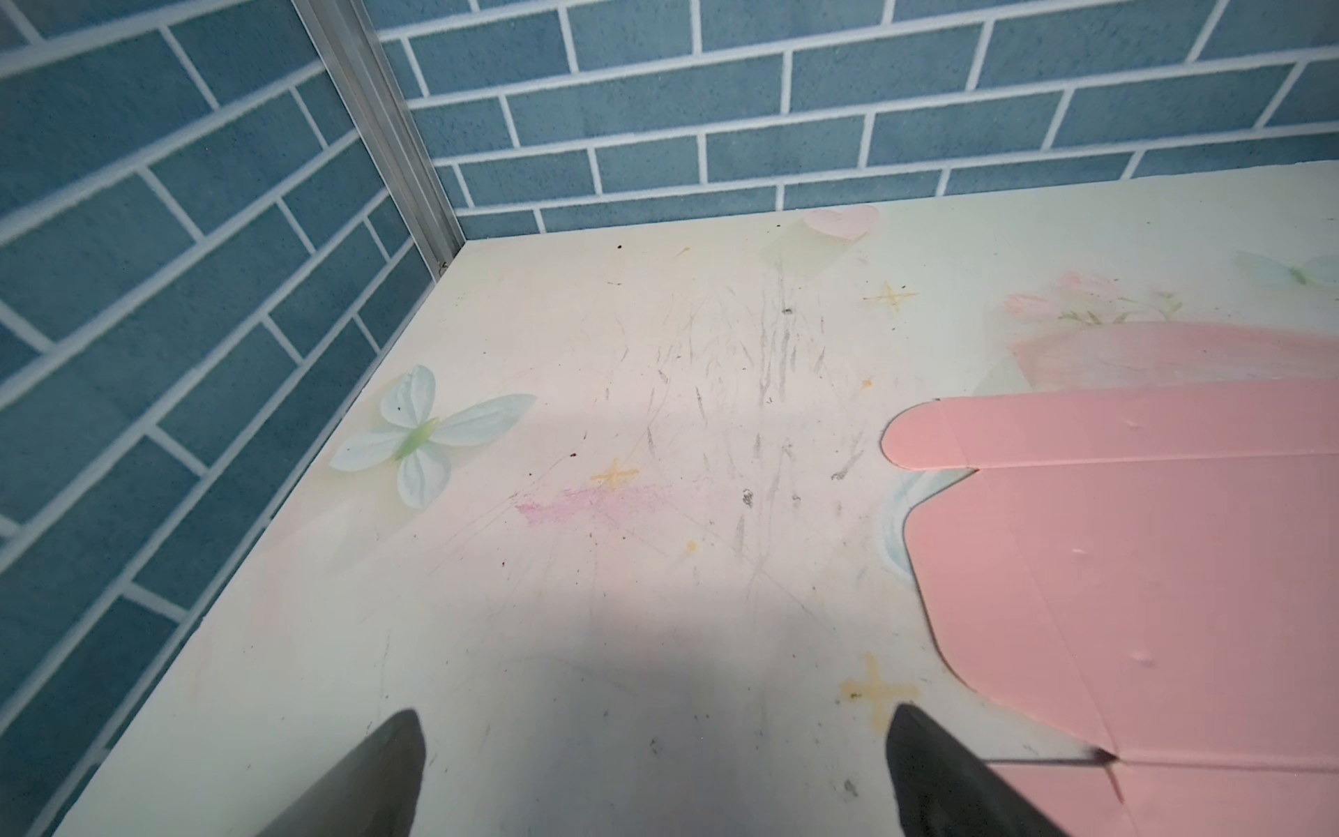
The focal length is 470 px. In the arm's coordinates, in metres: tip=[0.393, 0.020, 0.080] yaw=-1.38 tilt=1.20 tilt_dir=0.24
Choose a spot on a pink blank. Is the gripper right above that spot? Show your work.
Pink blank: pixel (1123, 544)
Spot straight below the gripper: (676, 797)
Error right in the picture ≈ 0.173 m
Error up in the picture ≈ 0.068 m
Picture right, in the arm's axes = (cos(yaw), sin(yaw)) = (cos(-1.38), sin(-1.38)) = (0.190, -0.982)
Picture up, in the arm's axes = (-sin(yaw), cos(yaw)) = (0.982, 0.190)
Move = error right × picture right + error up × picture up = 0.173 × (0.190, -0.982) + 0.068 × (0.982, 0.190) = (0.100, -0.157) m
New position = tip + move = (0.393, 0.020) + (0.100, -0.157) = (0.493, -0.137) m
Distance to move = √(0.100² + (-0.157)²) = 0.186 m
Lined up (within 0.02 m)? 0.186 ≥ 0.02, so no
